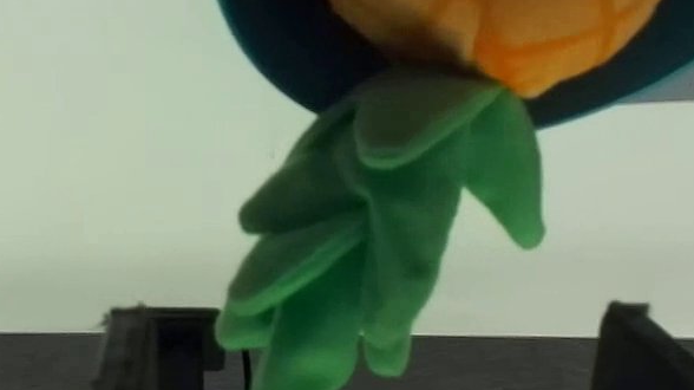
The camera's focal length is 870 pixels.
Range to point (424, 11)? About 16.6 centimeters.
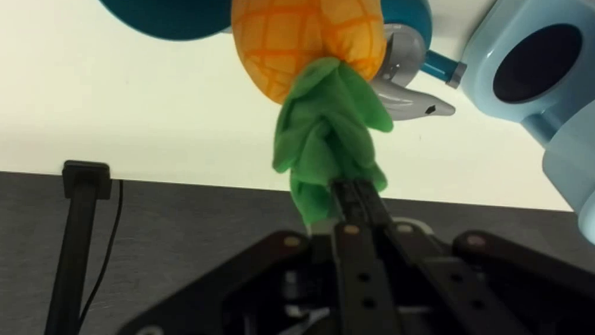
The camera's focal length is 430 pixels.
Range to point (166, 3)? About 29.2 centimeters.
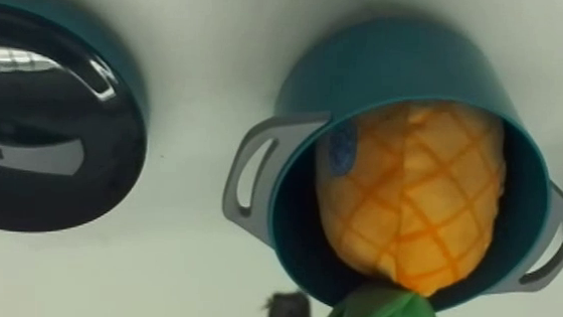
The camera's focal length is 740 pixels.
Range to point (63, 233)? About 39.1 centimeters.
